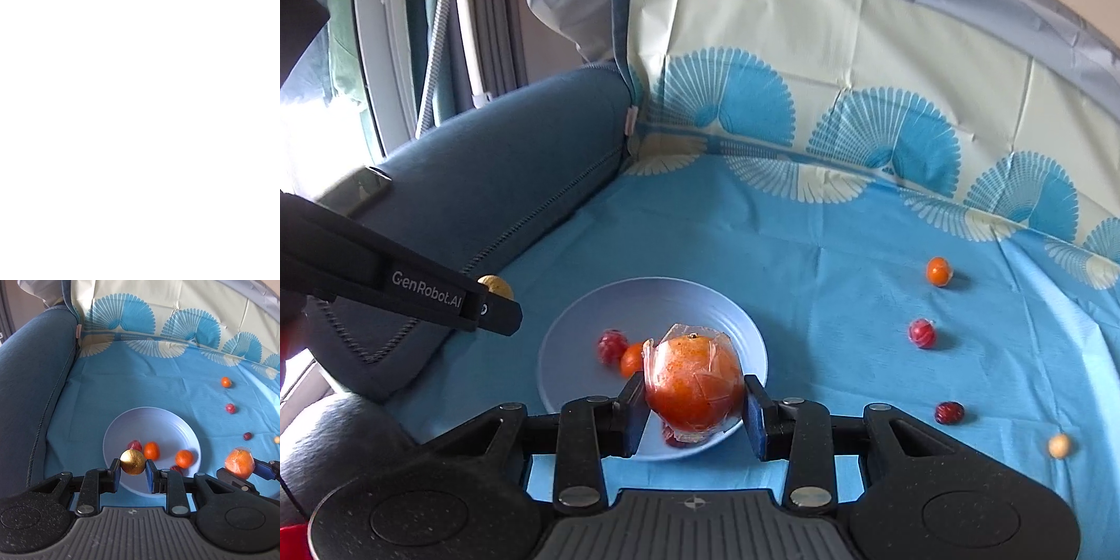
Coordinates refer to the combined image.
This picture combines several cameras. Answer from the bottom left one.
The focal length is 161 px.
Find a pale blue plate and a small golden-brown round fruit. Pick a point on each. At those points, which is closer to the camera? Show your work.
Pale blue plate: pixel (160, 418), depth ≈ 36.1 cm
Small golden-brown round fruit: pixel (132, 462), depth ≈ 14.0 cm
Depths: 14.0 < 36.1
Closer to the camera: small golden-brown round fruit
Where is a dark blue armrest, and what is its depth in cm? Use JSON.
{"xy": [13, 383], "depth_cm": 22.5}
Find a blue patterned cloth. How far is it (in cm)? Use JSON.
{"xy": [138, 383], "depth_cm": 44.4}
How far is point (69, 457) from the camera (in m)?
0.29
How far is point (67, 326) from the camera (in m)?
0.41
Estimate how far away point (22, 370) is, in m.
0.25
